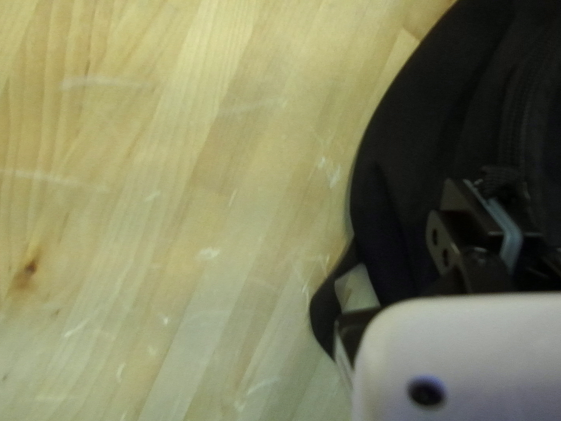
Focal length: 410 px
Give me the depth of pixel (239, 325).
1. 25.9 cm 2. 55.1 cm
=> 1.
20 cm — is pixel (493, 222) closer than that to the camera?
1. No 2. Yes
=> 2.
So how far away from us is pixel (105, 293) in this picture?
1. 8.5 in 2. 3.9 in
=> 1.
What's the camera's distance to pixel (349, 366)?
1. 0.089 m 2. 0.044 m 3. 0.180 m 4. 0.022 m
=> 1.
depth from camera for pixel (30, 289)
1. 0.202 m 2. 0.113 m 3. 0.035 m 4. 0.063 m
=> 1.
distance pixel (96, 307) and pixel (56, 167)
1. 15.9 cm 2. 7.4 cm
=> 2.
